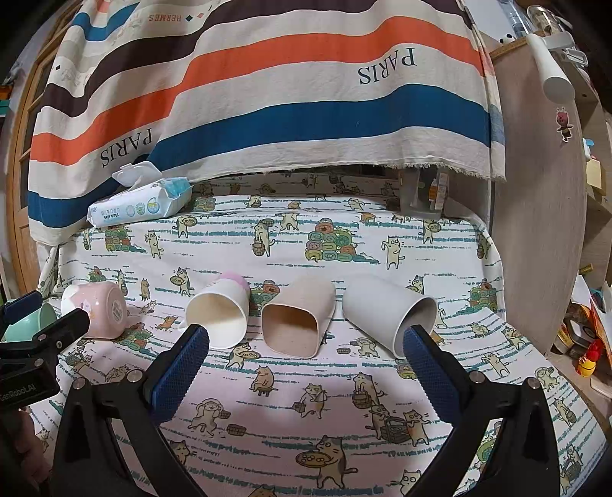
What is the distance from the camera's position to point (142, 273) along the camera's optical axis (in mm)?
358

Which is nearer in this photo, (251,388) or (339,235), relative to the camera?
(251,388)

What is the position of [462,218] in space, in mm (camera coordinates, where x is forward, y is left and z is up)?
(355, -284, 73)

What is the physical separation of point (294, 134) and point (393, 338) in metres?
0.319

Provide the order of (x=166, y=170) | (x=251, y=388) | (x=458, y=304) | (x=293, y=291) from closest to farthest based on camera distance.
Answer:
(x=251, y=388) < (x=293, y=291) < (x=458, y=304) < (x=166, y=170)

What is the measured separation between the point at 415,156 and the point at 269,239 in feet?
0.770

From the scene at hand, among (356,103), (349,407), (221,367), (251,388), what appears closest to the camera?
(349,407)

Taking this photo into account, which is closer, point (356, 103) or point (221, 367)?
point (221, 367)

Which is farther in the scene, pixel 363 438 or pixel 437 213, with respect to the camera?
pixel 437 213

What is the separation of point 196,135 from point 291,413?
1.440 ft

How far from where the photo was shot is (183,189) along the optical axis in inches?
15.22

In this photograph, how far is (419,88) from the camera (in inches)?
8.79

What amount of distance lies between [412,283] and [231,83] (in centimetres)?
45.5

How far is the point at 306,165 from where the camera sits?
1.166 ft

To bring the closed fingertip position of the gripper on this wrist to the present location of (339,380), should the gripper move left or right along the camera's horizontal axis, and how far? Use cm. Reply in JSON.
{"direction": "right", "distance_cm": 3.3}

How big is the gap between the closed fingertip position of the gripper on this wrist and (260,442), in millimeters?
121

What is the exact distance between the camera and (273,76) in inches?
11.61

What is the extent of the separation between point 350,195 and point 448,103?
0.257m

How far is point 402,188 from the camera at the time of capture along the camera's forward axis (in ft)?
1.134

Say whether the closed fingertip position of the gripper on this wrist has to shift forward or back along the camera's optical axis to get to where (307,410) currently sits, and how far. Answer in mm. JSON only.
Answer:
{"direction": "forward", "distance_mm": 53}

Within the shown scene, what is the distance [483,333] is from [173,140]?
616mm

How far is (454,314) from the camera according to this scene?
0.330m

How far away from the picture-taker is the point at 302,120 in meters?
0.324

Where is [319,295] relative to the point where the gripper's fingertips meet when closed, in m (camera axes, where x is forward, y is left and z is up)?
(0.153, -0.015, -0.009)

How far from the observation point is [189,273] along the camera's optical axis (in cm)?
35.5

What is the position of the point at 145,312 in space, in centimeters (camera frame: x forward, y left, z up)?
(32.8, 27.7, -9.3)

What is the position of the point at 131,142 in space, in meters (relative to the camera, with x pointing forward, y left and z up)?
(0.319, 0.338, 0.223)
